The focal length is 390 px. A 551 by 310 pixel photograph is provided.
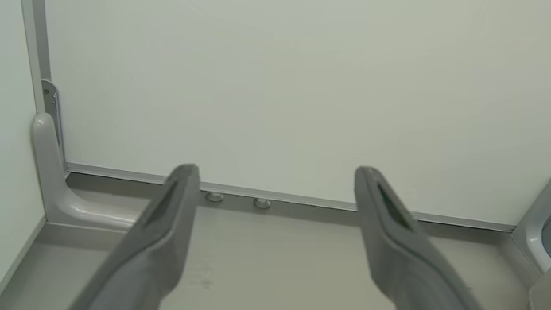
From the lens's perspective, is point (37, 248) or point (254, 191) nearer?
point (37, 248)

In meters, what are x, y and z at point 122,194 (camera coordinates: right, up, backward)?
(-0.310, -0.080, -0.775)

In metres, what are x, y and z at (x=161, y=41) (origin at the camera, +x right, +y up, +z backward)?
(-0.174, 0.174, -0.586)

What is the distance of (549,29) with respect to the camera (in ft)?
2.021

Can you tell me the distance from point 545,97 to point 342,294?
50.1 cm

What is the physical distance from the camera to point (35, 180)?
538 millimetres

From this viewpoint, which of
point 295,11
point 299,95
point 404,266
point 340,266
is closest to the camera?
point 404,266

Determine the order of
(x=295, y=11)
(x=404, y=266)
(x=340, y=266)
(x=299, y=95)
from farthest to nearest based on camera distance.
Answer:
(x=340, y=266) > (x=299, y=95) > (x=295, y=11) > (x=404, y=266)

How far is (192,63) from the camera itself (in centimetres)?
60.9

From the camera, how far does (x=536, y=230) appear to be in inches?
32.68

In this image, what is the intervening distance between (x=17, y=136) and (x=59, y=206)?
0.149 m

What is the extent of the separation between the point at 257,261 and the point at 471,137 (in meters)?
0.459

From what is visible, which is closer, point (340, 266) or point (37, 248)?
point (37, 248)

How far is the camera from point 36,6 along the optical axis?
52.7 centimetres

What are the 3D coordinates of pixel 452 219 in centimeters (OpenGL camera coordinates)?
(38.1, -14.0, -83.9)

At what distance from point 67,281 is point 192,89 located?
1.206 ft

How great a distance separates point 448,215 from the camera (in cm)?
83.0

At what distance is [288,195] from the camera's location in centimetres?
77.4

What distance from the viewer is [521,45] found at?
0.627 metres

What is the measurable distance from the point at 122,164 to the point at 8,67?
1.021 ft

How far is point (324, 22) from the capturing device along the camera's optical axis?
1.925 feet

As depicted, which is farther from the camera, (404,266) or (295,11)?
(295,11)

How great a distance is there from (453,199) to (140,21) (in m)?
0.682
